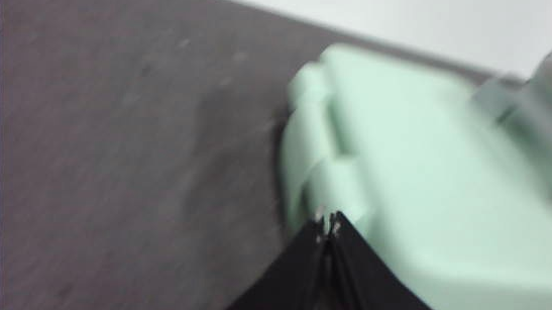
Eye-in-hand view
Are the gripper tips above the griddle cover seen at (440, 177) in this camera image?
No
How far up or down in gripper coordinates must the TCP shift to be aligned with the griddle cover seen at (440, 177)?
Down: 6.6 centimeters
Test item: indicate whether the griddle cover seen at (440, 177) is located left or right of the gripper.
Right
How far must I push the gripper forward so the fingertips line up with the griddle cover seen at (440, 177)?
Approx. 15.4 centimeters
